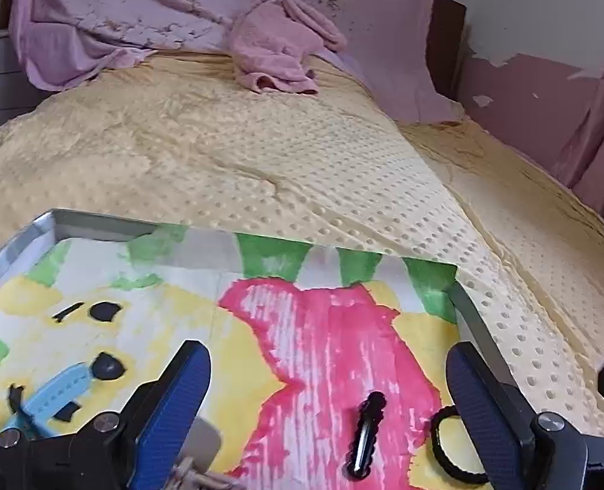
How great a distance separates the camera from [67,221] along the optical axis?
26.3 centimetres

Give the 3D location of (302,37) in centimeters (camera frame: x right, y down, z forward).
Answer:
(-0.7, -61.5, 99.1)

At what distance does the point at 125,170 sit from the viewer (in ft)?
1.300

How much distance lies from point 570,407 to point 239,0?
1405mm

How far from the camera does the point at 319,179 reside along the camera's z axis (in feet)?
1.562

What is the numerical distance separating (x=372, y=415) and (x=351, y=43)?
4.756 ft

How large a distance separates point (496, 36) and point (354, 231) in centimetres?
142.6

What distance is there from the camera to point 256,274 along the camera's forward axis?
0.912 ft

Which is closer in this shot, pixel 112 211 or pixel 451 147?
pixel 112 211

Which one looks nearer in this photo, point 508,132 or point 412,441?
point 412,441

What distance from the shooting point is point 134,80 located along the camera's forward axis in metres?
0.770

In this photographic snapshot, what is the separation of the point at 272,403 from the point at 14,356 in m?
0.165

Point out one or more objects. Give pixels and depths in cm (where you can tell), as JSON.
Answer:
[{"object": "black hair clip", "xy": [365, 433], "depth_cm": 19.1}, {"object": "black hair tie", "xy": [439, 453]}, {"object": "pink towel", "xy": [280, 45], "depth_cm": 93.3}, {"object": "blue watch strap", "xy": [56, 397], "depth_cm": 15.3}, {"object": "yellow dotted bedspread", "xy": [274, 154], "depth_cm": 52.8}, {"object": "metal tray", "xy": [104, 221], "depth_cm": 26.8}]

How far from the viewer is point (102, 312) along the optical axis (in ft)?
0.738

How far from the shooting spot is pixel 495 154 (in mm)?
1012

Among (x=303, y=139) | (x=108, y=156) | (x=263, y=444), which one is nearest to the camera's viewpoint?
(x=263, y=444)

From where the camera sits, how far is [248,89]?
2.700 feet

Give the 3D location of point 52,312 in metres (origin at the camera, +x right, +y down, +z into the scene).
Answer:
(-0.171, 0.045, 0.211)
